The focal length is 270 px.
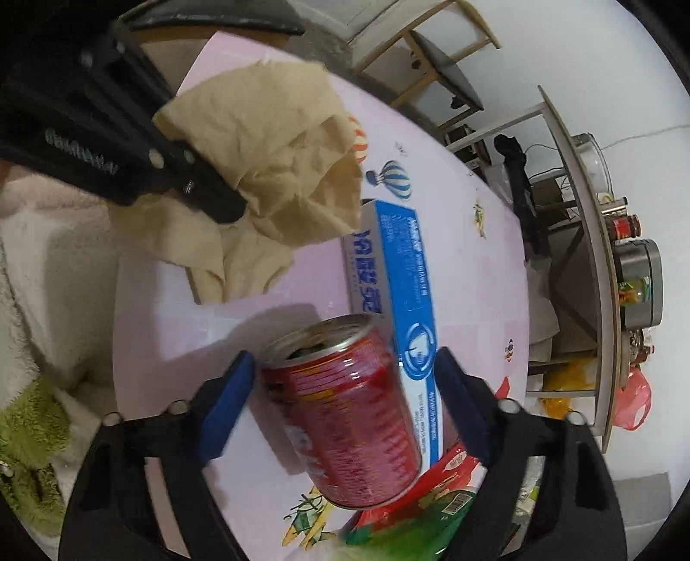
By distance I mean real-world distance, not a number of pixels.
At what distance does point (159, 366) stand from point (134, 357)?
0.014 meters

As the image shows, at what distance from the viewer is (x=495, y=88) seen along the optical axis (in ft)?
2.955

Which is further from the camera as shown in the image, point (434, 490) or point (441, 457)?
point (434, 490)

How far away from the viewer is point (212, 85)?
0.070m

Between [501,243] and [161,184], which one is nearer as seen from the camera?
[161,184]

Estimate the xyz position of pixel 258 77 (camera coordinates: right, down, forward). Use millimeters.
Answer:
(-32, -81, 76)

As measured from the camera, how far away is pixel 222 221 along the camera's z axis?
0.367 feet

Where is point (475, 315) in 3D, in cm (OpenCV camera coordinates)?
(16.6, 3.8, 29.7)

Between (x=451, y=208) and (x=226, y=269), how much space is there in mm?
277

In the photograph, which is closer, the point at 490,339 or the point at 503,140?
the point at 490,339

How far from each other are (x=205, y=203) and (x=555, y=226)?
2.027m

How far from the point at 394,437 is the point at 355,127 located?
0.757 ft

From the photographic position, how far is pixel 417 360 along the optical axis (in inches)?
6.44

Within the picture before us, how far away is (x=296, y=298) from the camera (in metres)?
0.156

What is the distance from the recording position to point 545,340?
985 millimetres

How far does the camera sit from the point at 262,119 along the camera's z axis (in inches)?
3.25

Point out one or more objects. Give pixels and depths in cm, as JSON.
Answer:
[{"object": "red can", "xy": [340, 414], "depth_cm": 9.3}]

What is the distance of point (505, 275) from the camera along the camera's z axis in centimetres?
39.5
